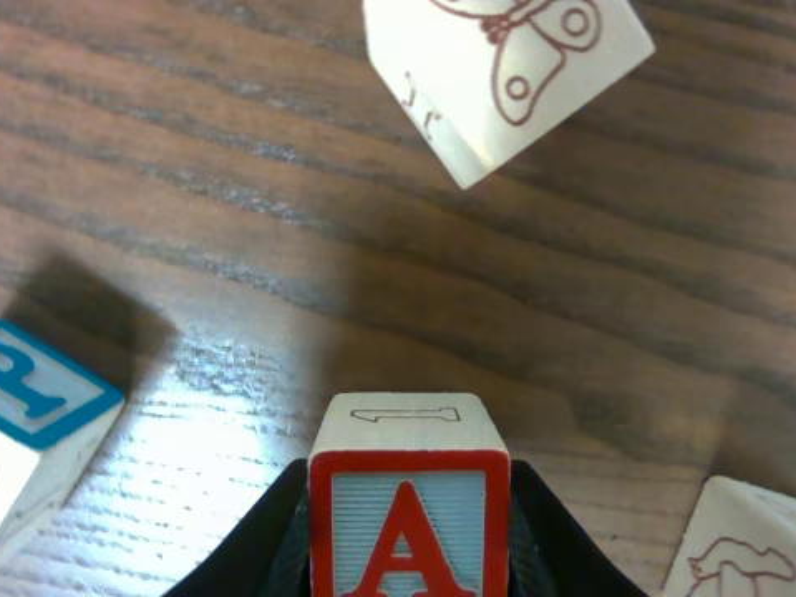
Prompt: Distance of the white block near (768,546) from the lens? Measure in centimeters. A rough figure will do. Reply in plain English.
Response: Depth: 9 cm.

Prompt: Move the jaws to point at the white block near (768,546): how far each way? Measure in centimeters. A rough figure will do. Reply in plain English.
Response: Move 6 cm to the right and 1 cm down to align with the white block near (768,546).

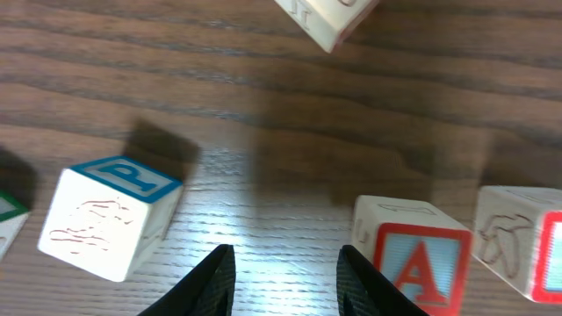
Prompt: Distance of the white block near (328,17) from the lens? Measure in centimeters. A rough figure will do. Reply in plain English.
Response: Depth: 8 cm.

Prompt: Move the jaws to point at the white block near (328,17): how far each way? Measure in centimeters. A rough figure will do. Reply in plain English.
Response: Move 1 cm to the right and 7 cm up to align with the white block near (328,17).

